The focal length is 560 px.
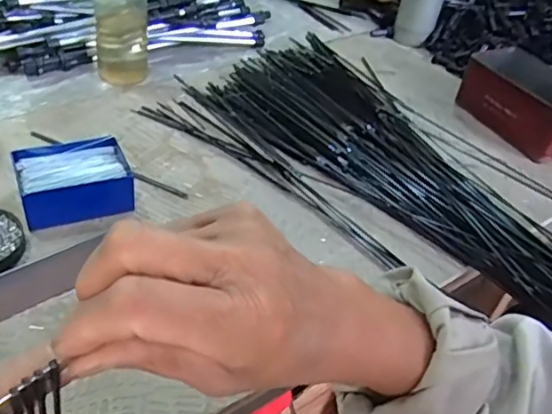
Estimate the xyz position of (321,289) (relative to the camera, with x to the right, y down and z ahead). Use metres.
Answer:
(0.018, 0.033, 0.221)

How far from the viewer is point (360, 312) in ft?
0.813

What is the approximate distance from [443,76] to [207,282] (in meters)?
0.860

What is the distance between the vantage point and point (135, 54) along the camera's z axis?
2.585ft

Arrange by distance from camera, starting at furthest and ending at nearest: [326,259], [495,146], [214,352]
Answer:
[495,146] → [326,259] → [214,352]

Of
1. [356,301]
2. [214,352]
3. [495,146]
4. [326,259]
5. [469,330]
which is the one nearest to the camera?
[214,352]

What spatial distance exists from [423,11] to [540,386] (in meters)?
0.875

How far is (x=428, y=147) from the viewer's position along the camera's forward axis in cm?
74.6

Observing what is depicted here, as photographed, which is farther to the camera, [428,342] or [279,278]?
[428,342]

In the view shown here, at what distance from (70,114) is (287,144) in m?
0.286

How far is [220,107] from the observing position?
768 millimetres

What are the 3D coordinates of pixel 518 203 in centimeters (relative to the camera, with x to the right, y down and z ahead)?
(28.1, -0.3, 67.6)

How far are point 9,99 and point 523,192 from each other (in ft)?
2.164

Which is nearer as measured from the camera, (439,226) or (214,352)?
(214,352)

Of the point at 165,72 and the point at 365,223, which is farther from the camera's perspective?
the point at 165,72

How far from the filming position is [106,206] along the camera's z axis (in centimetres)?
56.4

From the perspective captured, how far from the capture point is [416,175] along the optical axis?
0.682 m

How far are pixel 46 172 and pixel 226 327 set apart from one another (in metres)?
0.443

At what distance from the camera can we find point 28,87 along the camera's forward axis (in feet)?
2.502

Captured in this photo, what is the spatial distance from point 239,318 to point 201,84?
2.235ft

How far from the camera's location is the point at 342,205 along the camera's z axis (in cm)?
63.2

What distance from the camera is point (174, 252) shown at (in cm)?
18.3

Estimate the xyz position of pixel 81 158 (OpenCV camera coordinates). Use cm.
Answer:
(-20.6, -5.1, 58.0)
